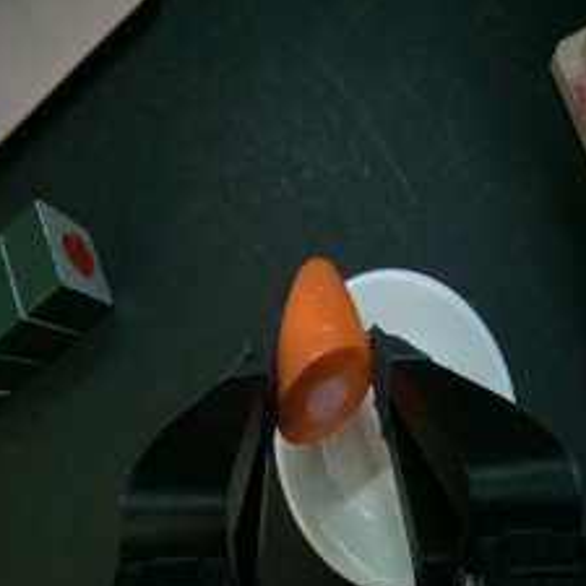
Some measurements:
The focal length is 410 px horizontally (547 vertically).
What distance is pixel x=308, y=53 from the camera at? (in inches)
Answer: 8.3 inches
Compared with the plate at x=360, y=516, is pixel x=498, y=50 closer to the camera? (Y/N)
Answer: N
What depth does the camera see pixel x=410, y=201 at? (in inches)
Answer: 7.2 inches
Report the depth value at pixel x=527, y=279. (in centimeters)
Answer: 16.8 centimeters
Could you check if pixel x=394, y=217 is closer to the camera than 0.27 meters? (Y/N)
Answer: Y
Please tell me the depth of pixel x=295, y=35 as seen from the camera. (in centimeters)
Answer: 21.3 centimeters
